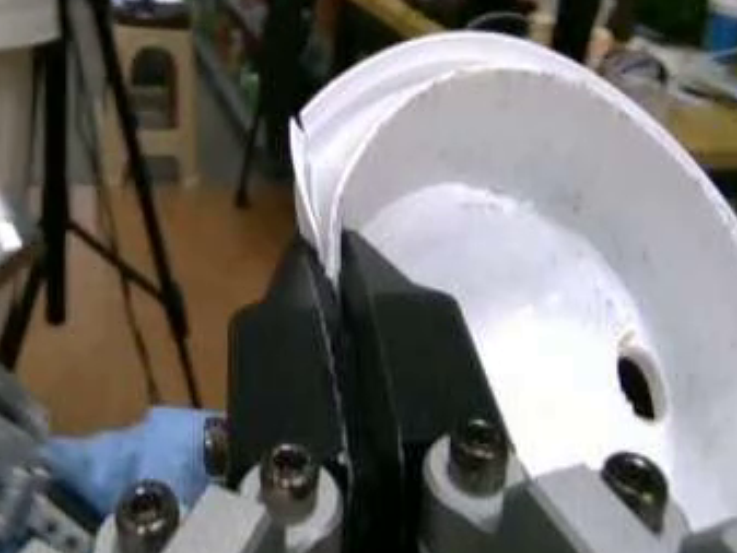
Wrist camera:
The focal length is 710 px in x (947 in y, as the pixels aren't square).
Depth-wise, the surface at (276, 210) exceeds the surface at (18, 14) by 1.8 m.
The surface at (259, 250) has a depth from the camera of 2.3 m.
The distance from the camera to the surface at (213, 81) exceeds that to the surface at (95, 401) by 1.8 m.
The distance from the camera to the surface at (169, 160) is 2.6 m.
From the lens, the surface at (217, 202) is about 2.5 m away.
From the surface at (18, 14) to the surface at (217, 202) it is 1.8 m.
